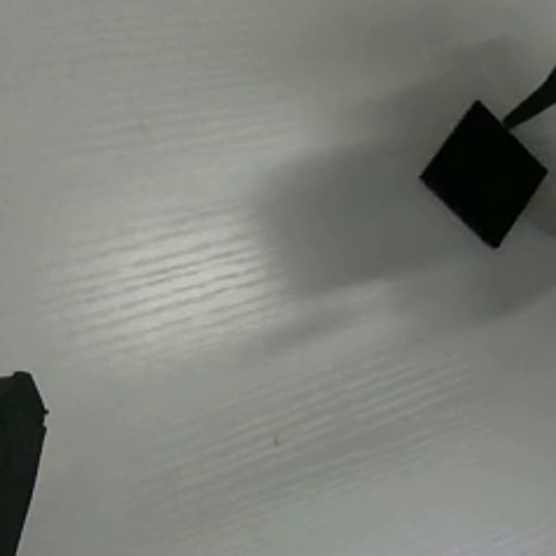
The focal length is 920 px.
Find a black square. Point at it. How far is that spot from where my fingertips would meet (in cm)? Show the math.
Where the fingertips would meet: pixel (299, 402), depth ≈ 14.9 cm
Black square: pixel (484, 171), depth ≈ 40.8 cm
Forward = object depth - fingertip depth = 40.8 - 14.9 = 25.9 cm
Right of the fingertips ≈ 7.1 cm
Down from the fingertips ≈ -7.0 cm
Distance = √(forward² + right² + down²) = √(25.9² + 7.1² + (-7.0)²) = 27.8 cm
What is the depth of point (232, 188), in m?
0.359
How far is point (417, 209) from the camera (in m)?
0.393
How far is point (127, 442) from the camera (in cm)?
33.2
